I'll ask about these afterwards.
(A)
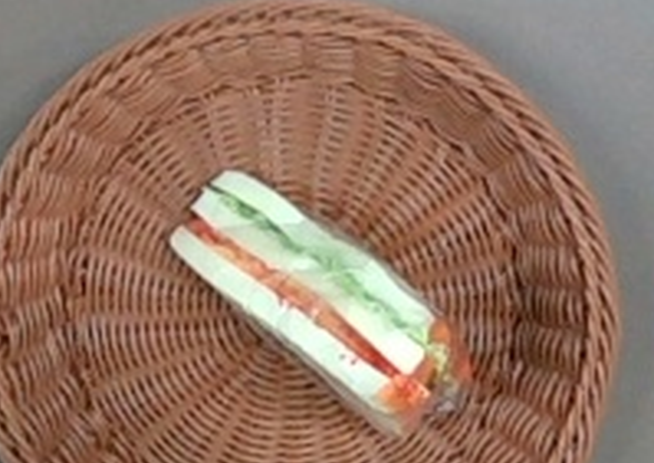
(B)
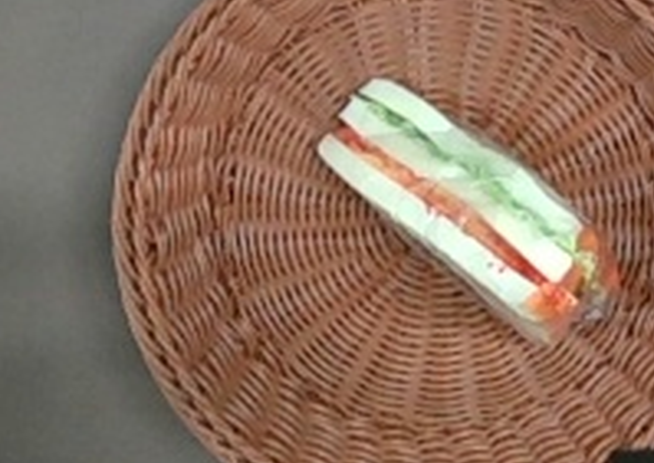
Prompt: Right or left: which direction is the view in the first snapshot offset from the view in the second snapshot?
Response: right

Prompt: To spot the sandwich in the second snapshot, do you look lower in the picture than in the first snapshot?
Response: no

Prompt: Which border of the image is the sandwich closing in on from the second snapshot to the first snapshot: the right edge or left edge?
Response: left edge

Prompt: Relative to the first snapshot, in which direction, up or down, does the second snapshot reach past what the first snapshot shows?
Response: down

